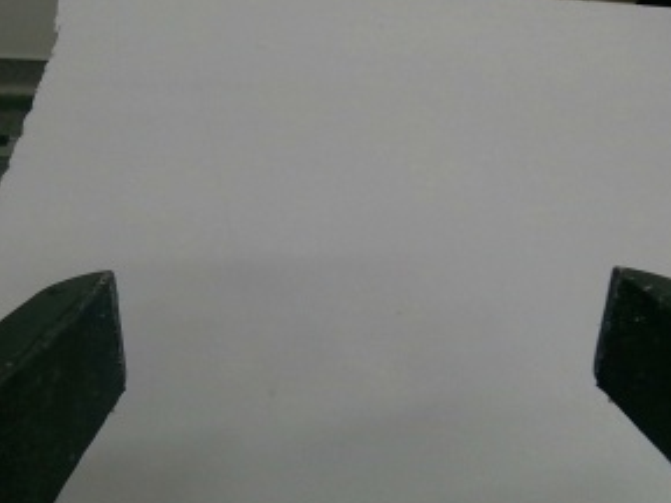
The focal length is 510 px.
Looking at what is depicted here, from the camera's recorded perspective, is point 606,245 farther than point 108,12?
No

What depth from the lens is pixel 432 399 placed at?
17.5 cm

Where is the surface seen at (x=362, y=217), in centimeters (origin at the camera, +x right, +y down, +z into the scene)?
(1.2, -1.6, 23.6)

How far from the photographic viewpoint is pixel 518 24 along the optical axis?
0.462 m

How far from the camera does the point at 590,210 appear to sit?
26.9cm

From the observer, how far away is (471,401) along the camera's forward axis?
177mm

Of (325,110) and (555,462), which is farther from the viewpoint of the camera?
(325,110)

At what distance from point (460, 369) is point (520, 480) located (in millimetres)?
41

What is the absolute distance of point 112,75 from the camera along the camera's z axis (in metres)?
0.288

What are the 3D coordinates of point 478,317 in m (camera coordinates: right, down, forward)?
(0.057, 0.026, 0.204)

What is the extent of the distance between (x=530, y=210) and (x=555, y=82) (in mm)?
170

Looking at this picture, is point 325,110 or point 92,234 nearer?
point 92,234

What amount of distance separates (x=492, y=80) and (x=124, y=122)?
251 millimetres

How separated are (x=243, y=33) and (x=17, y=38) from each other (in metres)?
1.448

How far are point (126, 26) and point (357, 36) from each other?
16.7cm

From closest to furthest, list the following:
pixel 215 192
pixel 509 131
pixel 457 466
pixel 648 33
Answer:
1. pixel 457 466
2. pixel 215 192
3. pixel 509 131
4. pixel 648 33

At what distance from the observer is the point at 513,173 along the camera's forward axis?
0.926 ft

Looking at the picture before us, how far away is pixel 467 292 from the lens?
21.3cm

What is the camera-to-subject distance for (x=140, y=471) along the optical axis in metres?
0.141

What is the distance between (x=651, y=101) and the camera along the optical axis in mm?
380

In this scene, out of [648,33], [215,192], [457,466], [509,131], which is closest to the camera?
[457,466]

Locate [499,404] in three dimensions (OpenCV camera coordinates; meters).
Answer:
(0.057, 0.053, 0.178)

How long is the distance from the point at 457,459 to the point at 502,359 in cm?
4.6
